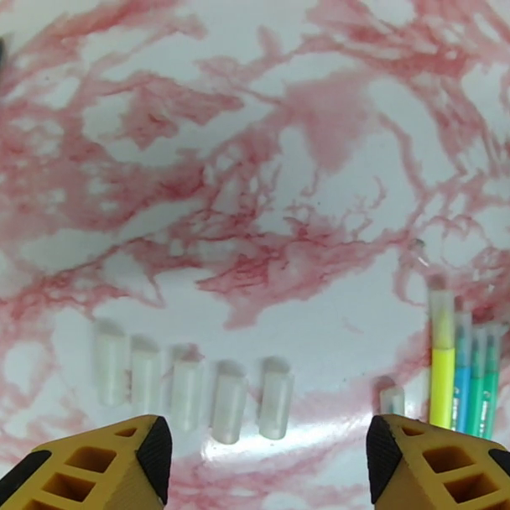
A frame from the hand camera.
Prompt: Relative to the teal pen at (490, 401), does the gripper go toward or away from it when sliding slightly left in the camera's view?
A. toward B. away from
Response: B

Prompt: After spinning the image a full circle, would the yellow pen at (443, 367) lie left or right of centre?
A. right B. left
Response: A

